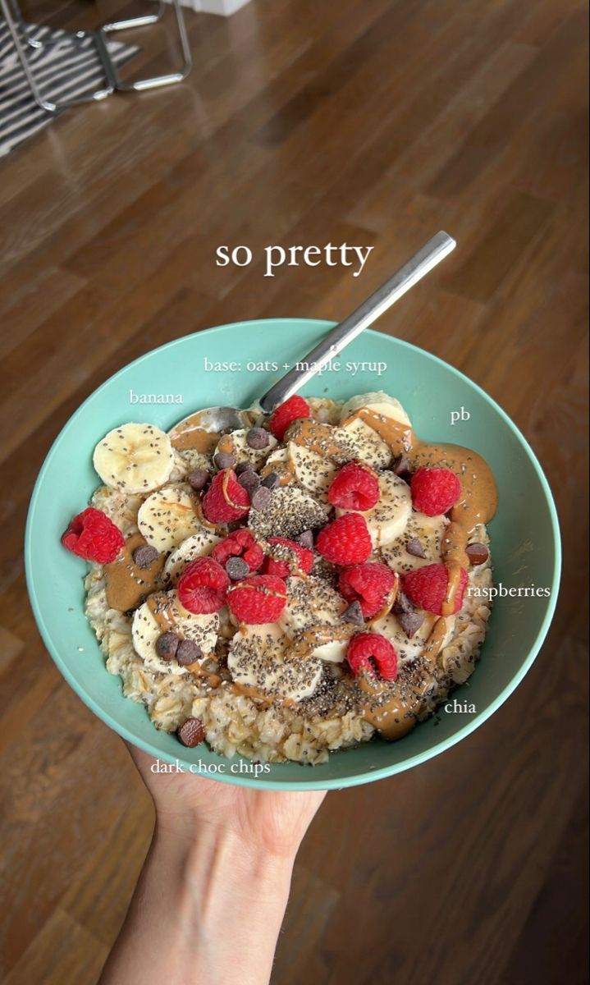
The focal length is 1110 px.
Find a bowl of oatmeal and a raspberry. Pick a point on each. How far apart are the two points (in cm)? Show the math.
Bowl of oatmeal: pixel (294, 560), depth ≈ 42.0 cm
Raspberry: pixel (432, 588), depth ≈ 41.2 cm
Difference in the image plane ≈ 5.2 cm
Depth difference = 42.0 - 41.2 = 0.8 cm
Distance = sqrt(difference in the image plane^2 + depth difference^2) = sqrt(5.2^2 + 0.8^2) = 5.3 cm
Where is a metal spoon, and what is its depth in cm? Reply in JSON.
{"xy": [326, 345], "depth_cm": 46.3}
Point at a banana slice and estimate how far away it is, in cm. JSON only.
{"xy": [271, 664], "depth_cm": 41.2}
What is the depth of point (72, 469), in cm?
45.7
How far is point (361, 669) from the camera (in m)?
0.40
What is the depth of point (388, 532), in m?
0.43
